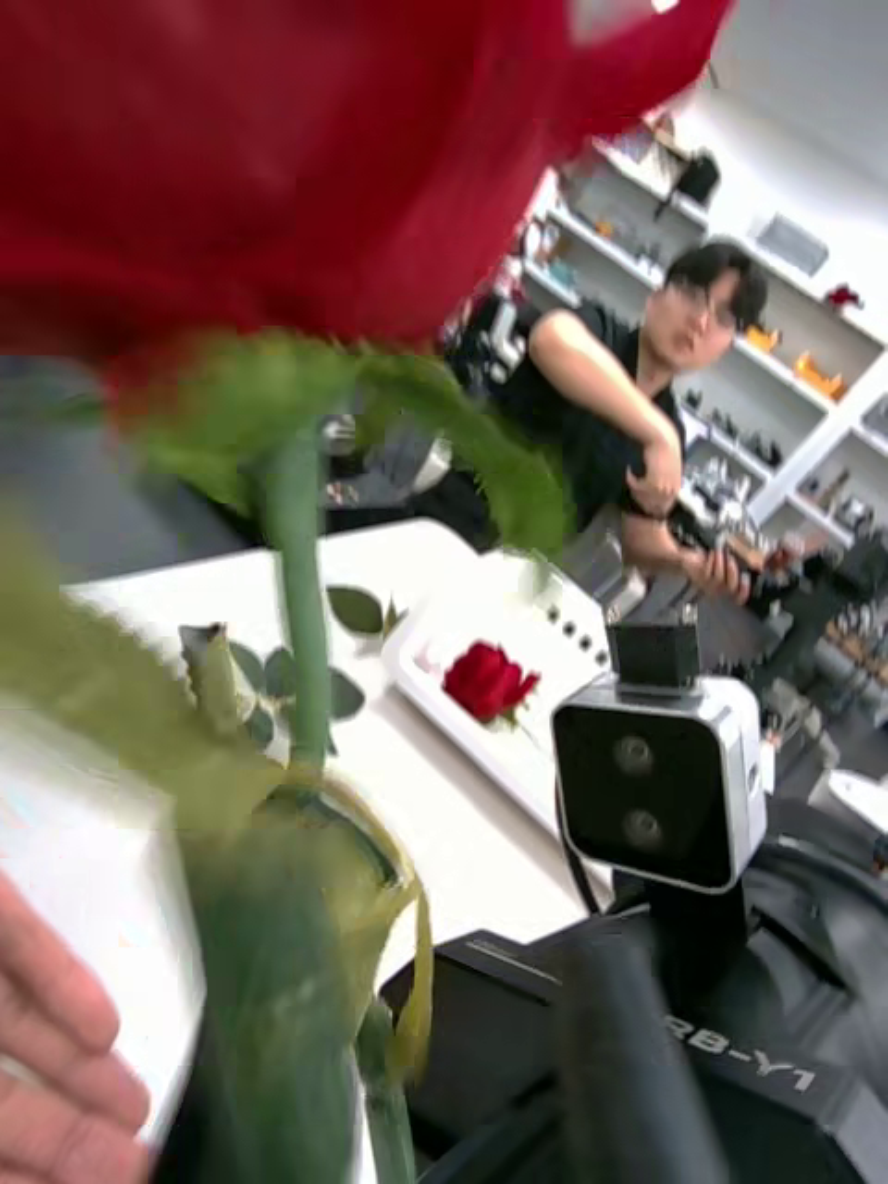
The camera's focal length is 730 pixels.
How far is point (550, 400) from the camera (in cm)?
136.0
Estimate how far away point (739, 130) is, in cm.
518.3
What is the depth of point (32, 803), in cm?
40.7
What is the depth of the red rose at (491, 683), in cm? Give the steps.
Real size ≈ 7.1 cm
Opposite edges: (462, 657), (517, 706)
Size in pixels = √((517 - 462)² + (706 - 657)²) = 74 px
Distance from the camera = focal length · real size / size in pixels = 730 · 7.1 / 74 = 70.0 cm
